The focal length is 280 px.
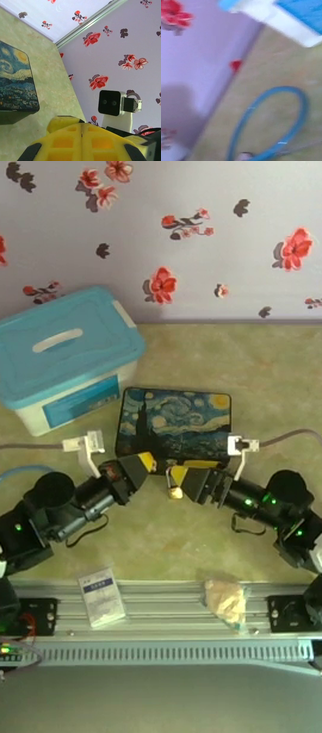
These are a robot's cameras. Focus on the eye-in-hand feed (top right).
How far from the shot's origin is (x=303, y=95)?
1.456 ft

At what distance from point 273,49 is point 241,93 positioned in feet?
0.40

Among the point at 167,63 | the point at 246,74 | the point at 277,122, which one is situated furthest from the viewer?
the point at 167,63

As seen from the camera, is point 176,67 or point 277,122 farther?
point 176,67

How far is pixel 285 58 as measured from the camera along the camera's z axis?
55.8cm

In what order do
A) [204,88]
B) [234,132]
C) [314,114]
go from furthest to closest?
1. [204,88]
2. [234,132]
3. [314,114]

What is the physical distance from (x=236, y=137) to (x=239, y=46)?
1.086 ft

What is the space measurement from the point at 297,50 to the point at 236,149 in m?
0.22

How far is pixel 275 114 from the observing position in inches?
19.15

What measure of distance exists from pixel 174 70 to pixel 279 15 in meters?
0.39

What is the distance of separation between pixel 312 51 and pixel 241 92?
20.9 cm

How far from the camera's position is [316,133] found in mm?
384

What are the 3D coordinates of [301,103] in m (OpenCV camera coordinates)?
(0.087, 0.033, 0.431)

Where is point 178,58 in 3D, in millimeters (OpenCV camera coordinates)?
(-173, -59, 736)

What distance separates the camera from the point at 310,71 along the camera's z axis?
46.5cm

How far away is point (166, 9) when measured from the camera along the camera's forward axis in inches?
28.00

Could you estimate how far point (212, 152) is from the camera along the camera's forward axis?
600 mm

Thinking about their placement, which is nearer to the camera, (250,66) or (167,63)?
(250,66)

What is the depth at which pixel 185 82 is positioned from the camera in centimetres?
74.9

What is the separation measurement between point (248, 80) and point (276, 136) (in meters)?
0.21

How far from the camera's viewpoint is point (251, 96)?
1.933ft

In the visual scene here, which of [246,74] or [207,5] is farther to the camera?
[207,5]

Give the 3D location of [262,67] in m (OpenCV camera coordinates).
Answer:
(0.044, -0.030, 0.620)
